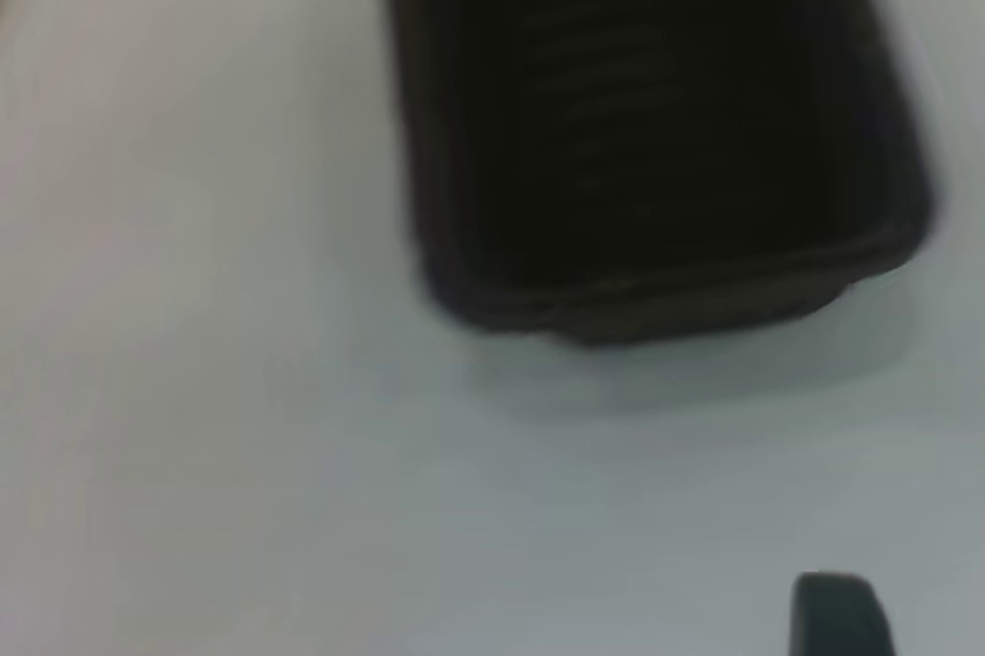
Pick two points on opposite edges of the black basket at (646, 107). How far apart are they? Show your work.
Real size: about 19.0 cm
Opposite edges: (400, 117), (896, 60)
Size in pixels = sqrt((896 - 400)^2 + (117 - 60)^2) = 499 px
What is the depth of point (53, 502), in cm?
53.1
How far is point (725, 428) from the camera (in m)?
0.52
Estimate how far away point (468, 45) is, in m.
0.55
